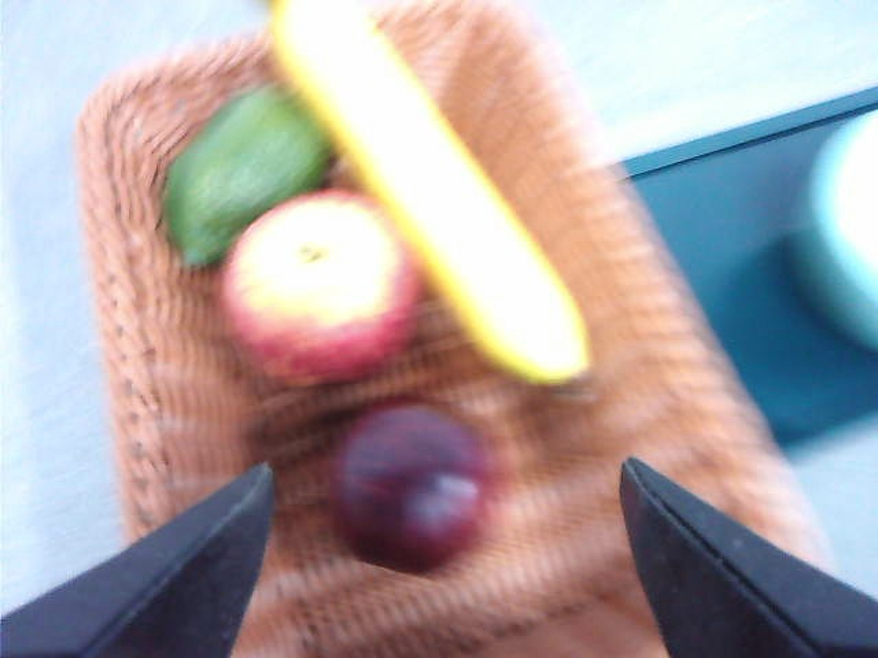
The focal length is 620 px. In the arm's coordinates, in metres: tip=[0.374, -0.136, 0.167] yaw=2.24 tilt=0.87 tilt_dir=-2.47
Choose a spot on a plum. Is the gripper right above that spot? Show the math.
Plum: pixel (412, 487)
Going straight down, the gripper lands at: (457, 554)
Gap right in the picture: about -0.013 m
Gap up in the picture: about 0.017 m
Picture right, in the arm's axes = (cos(yaw), sin(yaw)) = (cos(2.24), sin(2.24)) = (-0.620, 0.784)
Picture up, in the arm's axes = (-sin(yaw), cos(yaw)) = (-0.784, -0.620)
Move = gap right * picture right + gap up * picture up = -0.013 * (-0.620, 0.784) + 0.017 * (-0.784, -0.620) = (-0.005, -0.021) m
Target = tip + move = (0.374, -0.136) + (-0.005, -0.021) = (0.369, -0.157) m
Length of the move = sqrt((-0.005)^2 + (-0.021)^2) = 0.022 m
Lined up (within 0.02 m)? 0.022 >= 0.02, so no
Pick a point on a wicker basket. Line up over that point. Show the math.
Wicker basket: pixel (151, 411)
Going straight down, the gripper lands at: (457, 554)
Gap right in the picture: about -0.101 m
Gap up in the picture: about 0.045 m
Picture right, in the arm's axes = (cos(yaw), sin(yaw)) = (cos(2.24), sin(2.24)) = (-0.620, 0.784)
Picture up, in the arm's axes = (-sin(yaw), cos(yaw)) = (-0.784, -0.620)
Move = gap right * picture right + gap up * picture up = -0.101 * (-0.620, 0.784) + 0.045 * (-0.784, -0.620) = (0.027, -0.107) m
Target = tip + move = (0.374, -0.136) + (0.027, -0.107) = (0.401, -0.243) m
Length of the move = sqrt(0.027^2 + (-0.107)^2) = 0.110 m
Lined up before moving (within 0.02 m)? 0.110 >= 0.02, so no
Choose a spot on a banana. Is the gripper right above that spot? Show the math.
Banana: pixel (425, 206)
Going straight down, the gripper lands at: (457, 554)
Gap right in the picture: about -0.010 m
Gap up in the picture: about 0.129 m
Picture right, in the arm's axes = (cos(yaw), sin(yaw)) = (cos(2.24), sin(2.24)) = (-0.620, 0.784)
Picture up, in the arm's axes = (-sin(yaw), cos(yaw)) = (-0.784, -0.620)
Move = gap right * picture right + gap up * picture up = -0.010 * (-0.620, 0.784) + 0.129 * (-0.784, -0.620) = (-0.095, -0.088) m
Target = tip + move = (0.374, -0.136) + (-0.095, -0.088) = (0.279, -0.224) m
Length of the move = sqrt((-0.095)^2 + (-0.088)^2) = 0.129 m
Lined up (within 0.02 m)? 0.129 >= 0.02, so no
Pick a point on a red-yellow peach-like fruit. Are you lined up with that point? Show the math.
Red-yellow peach-like fruit: pixel (317, 281)
Going straight down, the gripper lands at: (457, 554)
Gap right in the picture: about -0.045 m
Gap up in the picture: about 0.083 m
Picture right, in the arm's axes = (cos(yaw), sin(yaw)) = (cos(2.24), sin(2.24)) = (-0.620, 0.784)
Picture up, in the arm's axes = (-sin(yaw), cos(yaw)) = (-0.784, -0.620)
Move = gap right * picture right + gap up * picture up = -0.045 * (-0.620, 0.784) + 0.083 * (-0.784, -0.620) = (-0.037, -0.087) m
Target = tip + move = (0.374, -0.136) + (-0.037, -0.087) = (0.337, -0.223) m
Length of the move = sqrt((-0.037)^2 + (-0.087)^2) = 0.095 m
Lined up (within 0.02 m)? 0.095 >= 0.02, so no
